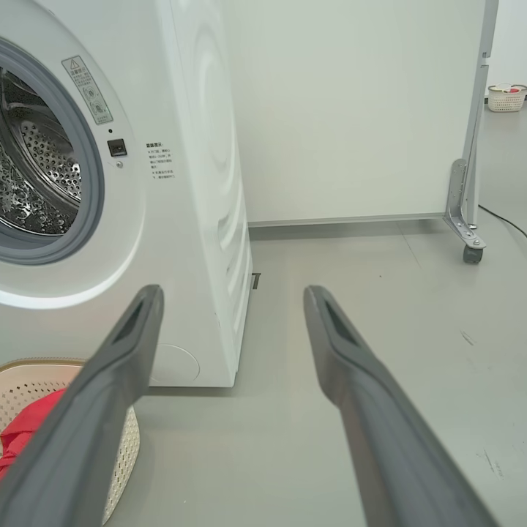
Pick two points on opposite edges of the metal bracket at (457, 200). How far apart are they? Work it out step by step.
Actual span ≈ 21.0 cm
Endpoints: (450, 170), (468, 246)
Apparent span = √((468 - 450)² + (246 - 170)²) = 78 px
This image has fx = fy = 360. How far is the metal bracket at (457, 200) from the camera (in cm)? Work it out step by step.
Distance = focal length · actual span / apparent span = 360 · 21.0 / 78 = 96.9 cm
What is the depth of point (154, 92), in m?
0.394
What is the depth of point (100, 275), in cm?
55.7
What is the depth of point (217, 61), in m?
0.623
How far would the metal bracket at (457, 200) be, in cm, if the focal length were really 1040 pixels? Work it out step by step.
Distance = focal length · actual span / apparent span = 1040 · 21.0 / 78 = 280.0 cm
